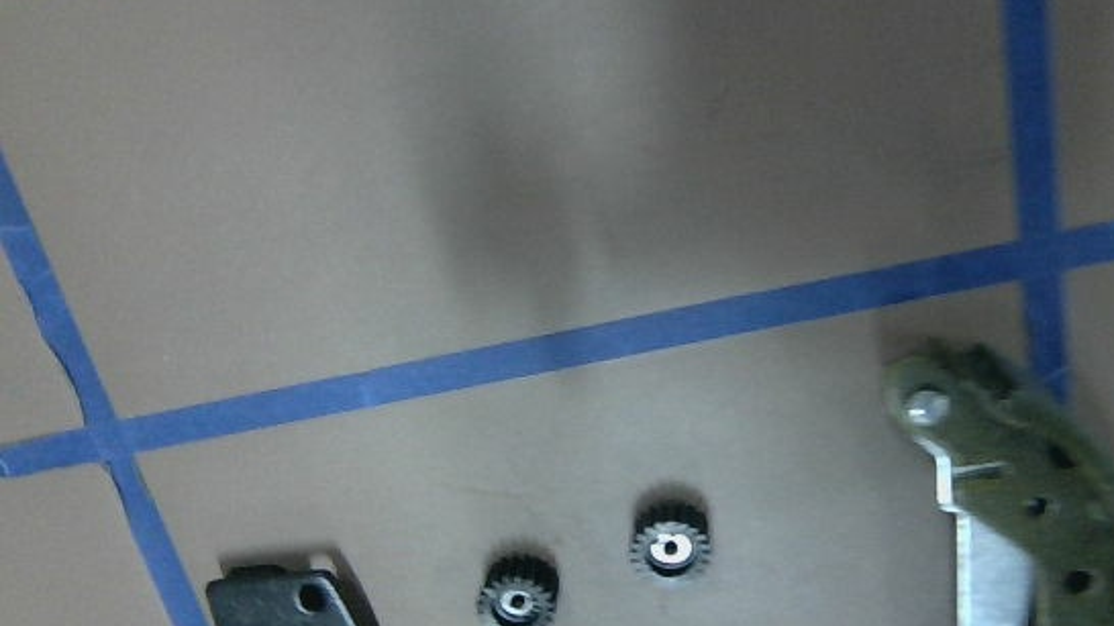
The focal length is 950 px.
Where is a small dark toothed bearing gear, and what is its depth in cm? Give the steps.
Position in the image: (519, 592)
Edge pixels: (483, 583), (554, 609)
Span in the image = √((554 - 483)² + (609 - 583)²) = 76 px
True span ≈ 2.0 cm
Depth = focal length × true span / span in the image = 950 × 2.0 / 76 = 25.0 cm
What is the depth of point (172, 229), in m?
0.22
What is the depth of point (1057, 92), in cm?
20.8
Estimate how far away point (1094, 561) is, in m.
0.23
